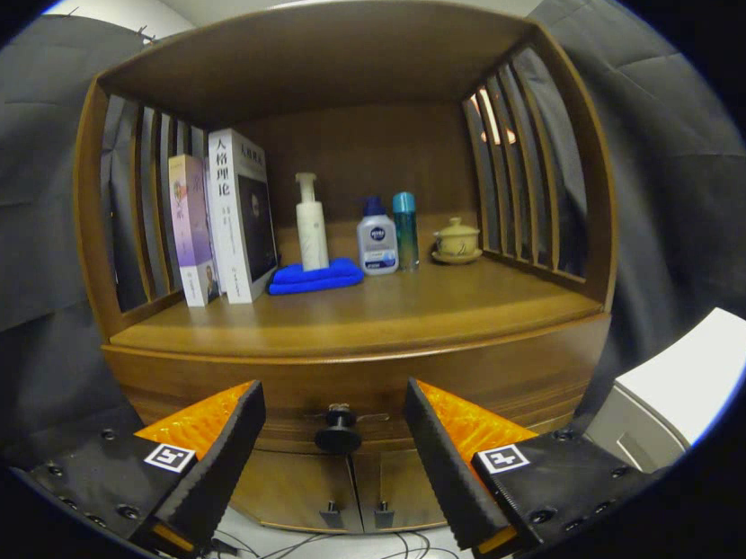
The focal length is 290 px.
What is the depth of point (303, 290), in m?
0.40
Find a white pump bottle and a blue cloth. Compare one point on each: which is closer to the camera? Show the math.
White pump bottle: pixel (309, 209), depth: about 45.1 cm
Blue cloth: pixel (293, 281), depth: about 41.0 cm
Compare the depths: 41.0 < 45.1
Closer to the camera: blue cloth
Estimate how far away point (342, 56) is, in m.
0.30
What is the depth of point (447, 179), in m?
0.52
